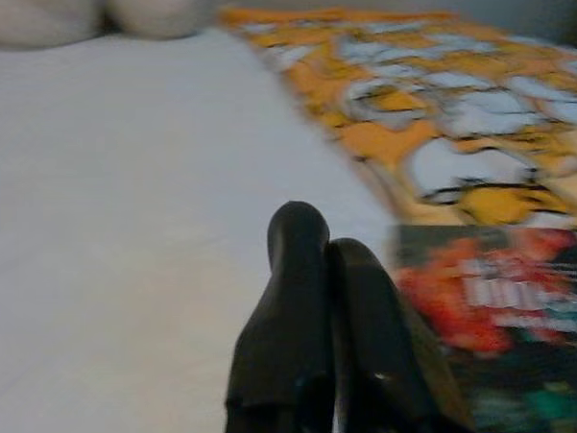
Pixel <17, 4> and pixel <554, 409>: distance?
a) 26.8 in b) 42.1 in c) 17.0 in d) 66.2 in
b
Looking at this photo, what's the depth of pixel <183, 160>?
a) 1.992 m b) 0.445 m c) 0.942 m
b
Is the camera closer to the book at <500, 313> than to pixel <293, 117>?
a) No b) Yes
b
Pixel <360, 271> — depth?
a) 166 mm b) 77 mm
b
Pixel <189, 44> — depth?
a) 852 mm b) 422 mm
a
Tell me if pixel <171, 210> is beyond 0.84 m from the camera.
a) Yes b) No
b
